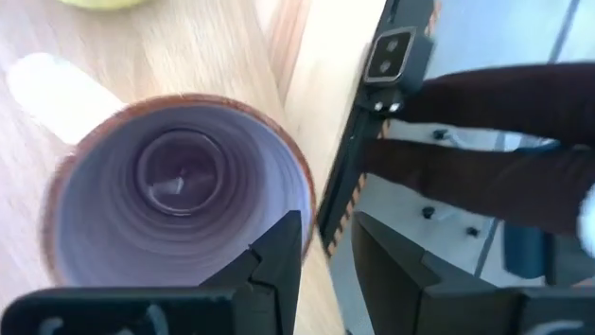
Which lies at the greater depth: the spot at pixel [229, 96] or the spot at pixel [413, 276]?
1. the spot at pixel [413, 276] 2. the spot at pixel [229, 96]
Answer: 2
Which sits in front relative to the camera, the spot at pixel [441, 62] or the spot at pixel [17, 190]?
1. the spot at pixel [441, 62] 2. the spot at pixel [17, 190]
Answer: 2
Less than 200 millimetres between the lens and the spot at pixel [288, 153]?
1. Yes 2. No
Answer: 1
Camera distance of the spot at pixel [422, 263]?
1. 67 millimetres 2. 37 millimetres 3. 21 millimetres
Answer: 1
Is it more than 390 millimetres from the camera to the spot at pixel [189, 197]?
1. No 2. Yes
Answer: 1
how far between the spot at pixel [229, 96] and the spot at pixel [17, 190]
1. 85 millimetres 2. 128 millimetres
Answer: 2
